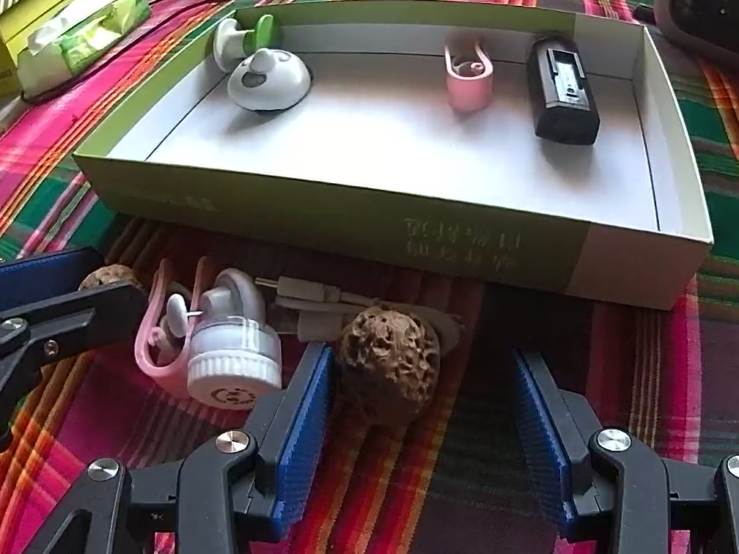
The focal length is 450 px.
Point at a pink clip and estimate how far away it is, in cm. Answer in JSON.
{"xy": [471, 78], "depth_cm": 18.7}
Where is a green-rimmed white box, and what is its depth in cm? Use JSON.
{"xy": [366, 171], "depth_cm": 18.0}
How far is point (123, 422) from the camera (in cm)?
11.8
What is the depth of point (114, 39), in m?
0.320
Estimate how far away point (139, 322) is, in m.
0.124
